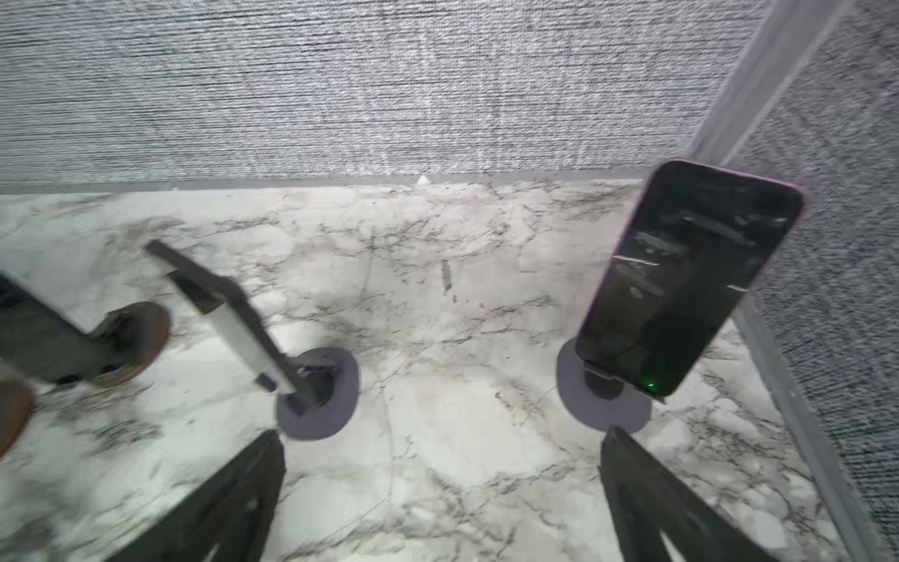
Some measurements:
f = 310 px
After turning this image 90 degrees to the left, is the dark grey round-based stand seen at (x=602, y=408) in the bottom or top half? Answer: top
To centre the dark grey round-based stand seen at (x=602, y=408) in the shot, which way should the camera pan, left or right? Answer: right
